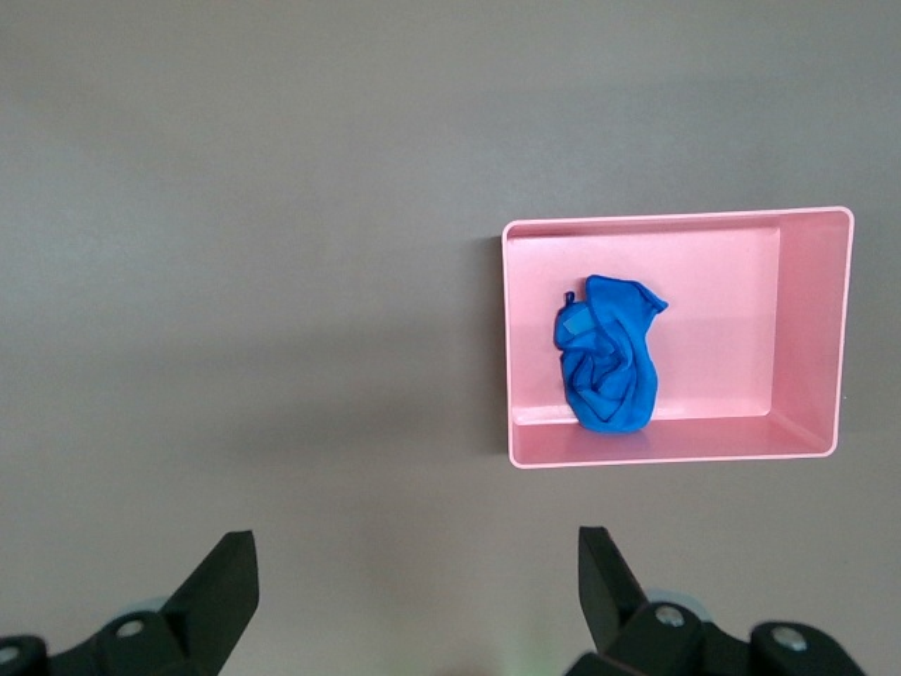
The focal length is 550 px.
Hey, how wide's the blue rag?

9.7 cm

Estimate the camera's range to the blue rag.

58.5 cm

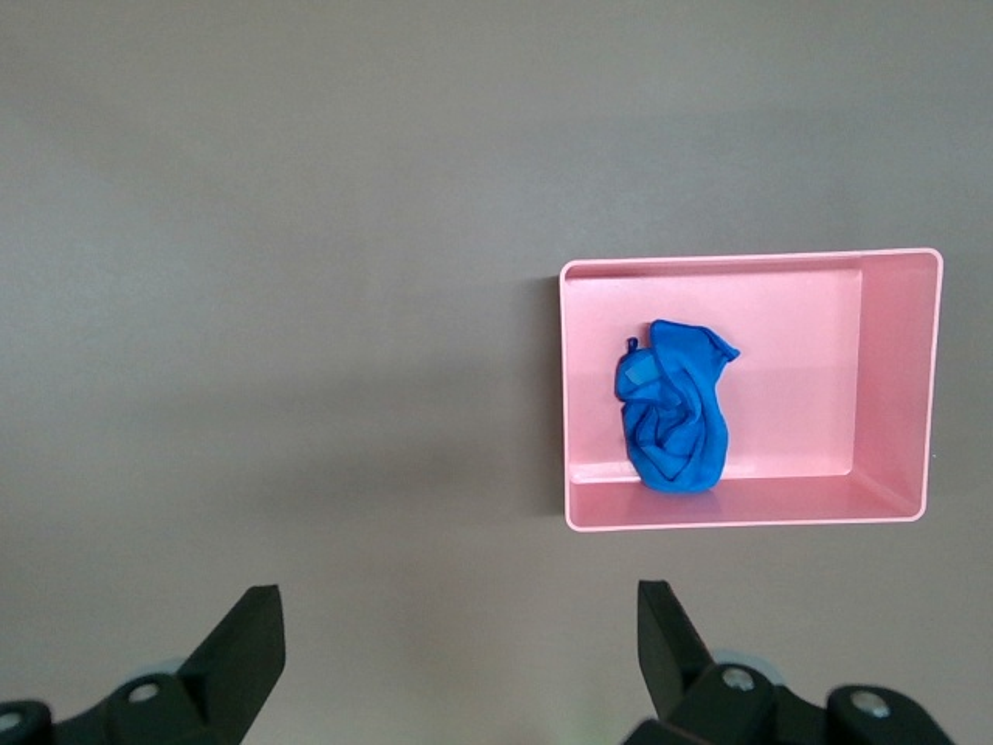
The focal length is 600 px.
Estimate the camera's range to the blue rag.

59.1 cm

